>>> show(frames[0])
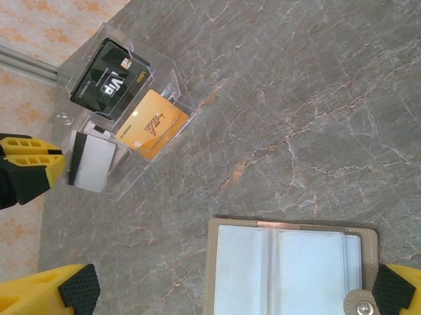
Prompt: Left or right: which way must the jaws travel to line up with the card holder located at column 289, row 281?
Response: right

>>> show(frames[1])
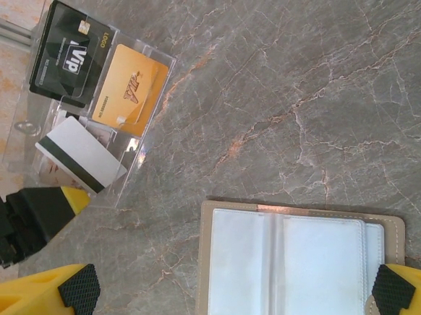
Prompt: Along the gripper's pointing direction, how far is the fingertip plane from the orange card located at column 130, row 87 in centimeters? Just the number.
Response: 23.8

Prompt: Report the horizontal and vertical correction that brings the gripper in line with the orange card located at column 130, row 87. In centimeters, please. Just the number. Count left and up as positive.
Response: [+11.0, +2.2]

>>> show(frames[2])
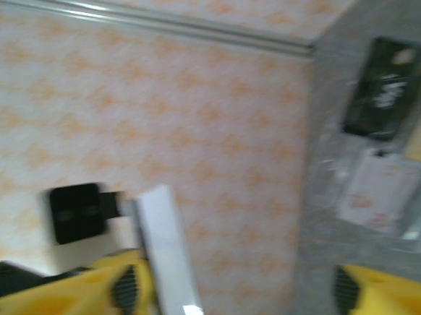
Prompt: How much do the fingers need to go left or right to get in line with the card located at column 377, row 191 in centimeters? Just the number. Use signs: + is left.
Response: -15.5

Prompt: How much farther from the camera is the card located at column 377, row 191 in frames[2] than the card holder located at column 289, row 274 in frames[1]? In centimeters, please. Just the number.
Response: 10.5

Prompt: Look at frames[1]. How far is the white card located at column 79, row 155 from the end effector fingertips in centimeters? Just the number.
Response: 28.9

